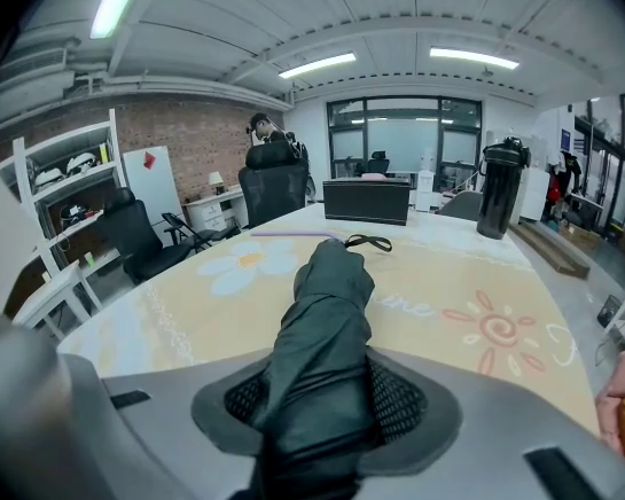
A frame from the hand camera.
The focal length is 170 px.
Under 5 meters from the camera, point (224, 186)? Yes.
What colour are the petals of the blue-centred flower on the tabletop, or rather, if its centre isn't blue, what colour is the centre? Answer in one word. Yellow
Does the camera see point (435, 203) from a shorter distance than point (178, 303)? No.
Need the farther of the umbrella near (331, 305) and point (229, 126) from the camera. Point (229, 126).
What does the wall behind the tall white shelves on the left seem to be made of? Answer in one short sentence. It seems to be made of brick.
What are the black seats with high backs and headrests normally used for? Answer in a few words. Sitting at a desk
